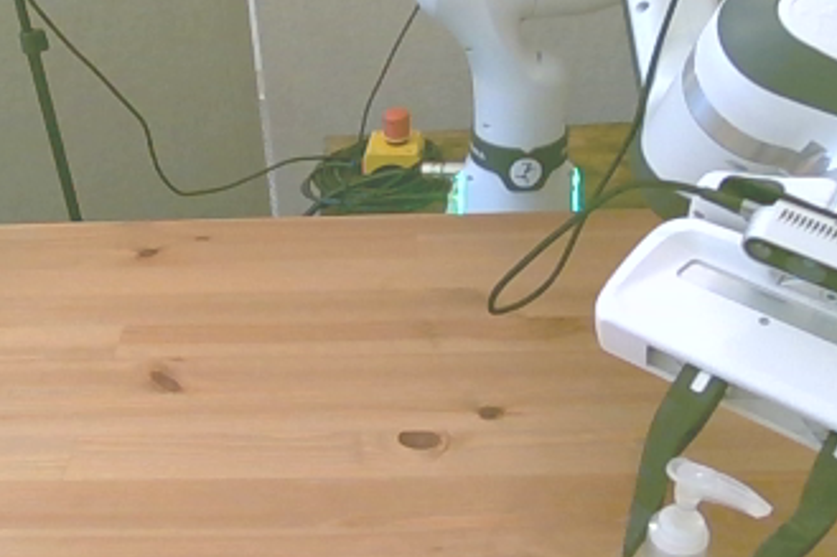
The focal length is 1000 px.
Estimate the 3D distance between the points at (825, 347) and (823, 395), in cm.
2.6
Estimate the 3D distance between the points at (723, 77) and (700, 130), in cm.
4.0
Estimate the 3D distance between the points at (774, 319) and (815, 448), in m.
0.067
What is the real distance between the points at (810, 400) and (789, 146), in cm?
14.5
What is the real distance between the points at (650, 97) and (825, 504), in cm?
29.9
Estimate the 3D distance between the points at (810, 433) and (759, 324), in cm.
5.7
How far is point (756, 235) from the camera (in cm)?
50.4
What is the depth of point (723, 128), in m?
0.535
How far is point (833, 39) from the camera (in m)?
0.498
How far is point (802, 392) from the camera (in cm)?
46.0
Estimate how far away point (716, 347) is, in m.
0.482
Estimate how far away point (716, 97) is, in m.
0.526
